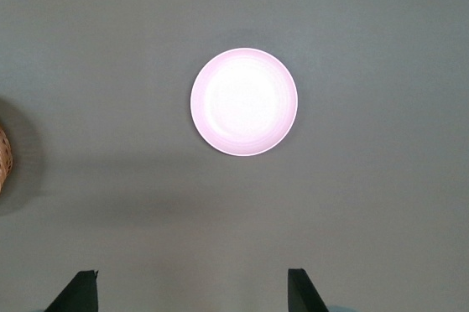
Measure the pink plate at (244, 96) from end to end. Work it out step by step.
Physical size ≈ 19.6 cm
Opposite edges: (244, 48), (244, 155)
Size in the image = 155 - 48 = 107 px
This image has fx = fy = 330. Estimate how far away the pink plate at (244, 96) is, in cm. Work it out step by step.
Distance = focal length · physical size / size in the image = 330 · 19.6 / 107 = 60.4 cm
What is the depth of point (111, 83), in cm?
61.6
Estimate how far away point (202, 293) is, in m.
0.689
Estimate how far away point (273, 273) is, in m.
0.678
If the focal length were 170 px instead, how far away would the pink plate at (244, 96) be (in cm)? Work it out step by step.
Distance = focal length · physical size / size in the image = 170 · 19.6 / 107 = 31.1 cm
